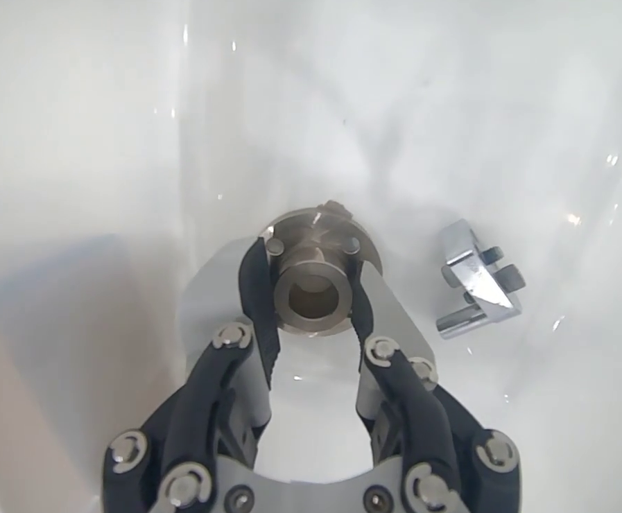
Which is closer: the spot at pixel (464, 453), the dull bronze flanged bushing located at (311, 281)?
the spot at pixel (464, 453)

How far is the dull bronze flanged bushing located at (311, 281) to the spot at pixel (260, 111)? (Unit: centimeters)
6.9 cm

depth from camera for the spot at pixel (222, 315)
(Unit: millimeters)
101 mm

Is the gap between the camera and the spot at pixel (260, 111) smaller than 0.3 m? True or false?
true

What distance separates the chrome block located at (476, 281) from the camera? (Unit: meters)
0.136 m

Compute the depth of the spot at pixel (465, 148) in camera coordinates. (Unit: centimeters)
12.8 cm

